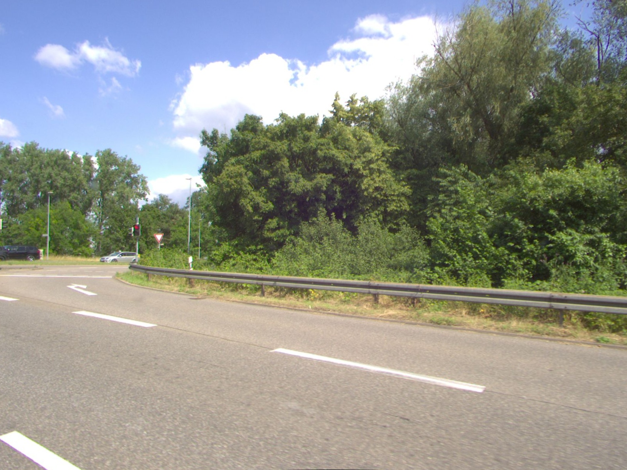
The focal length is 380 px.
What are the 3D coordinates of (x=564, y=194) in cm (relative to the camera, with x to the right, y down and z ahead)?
(710, -111, 1060)

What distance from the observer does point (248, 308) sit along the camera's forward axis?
10.4m

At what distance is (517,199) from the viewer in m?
11.5

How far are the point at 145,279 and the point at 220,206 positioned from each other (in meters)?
12.5

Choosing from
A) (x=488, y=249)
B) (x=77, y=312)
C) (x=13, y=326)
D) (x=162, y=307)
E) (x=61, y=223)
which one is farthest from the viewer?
(x=61, y=223)

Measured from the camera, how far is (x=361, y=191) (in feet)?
80.9

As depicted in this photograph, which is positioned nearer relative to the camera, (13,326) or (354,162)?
(13,326)

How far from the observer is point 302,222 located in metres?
24.5

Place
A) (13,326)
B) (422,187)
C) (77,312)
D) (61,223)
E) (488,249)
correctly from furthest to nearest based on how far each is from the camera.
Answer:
(61,223)
(422,187)
(488,249)
(77,312)
(13,326)

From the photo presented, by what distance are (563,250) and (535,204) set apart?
1.49 m

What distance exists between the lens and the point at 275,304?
10909 millimetres

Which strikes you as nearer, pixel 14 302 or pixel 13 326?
pixel 13 326

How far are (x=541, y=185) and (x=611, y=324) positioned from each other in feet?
16.9

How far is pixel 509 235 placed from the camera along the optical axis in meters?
11.6

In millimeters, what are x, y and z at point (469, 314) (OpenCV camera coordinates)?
(3694, 1801, 8903)

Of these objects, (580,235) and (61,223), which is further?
(61,223)

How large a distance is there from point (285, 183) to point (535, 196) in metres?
14.7

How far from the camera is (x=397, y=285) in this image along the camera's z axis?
9139 millimetres

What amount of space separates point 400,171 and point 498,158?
7.31 metres

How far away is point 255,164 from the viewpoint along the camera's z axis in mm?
28297

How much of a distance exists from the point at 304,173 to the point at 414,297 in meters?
15.2

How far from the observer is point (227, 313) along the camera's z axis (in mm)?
9439

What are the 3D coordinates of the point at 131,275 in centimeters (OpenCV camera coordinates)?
(-913, 197, 1978)
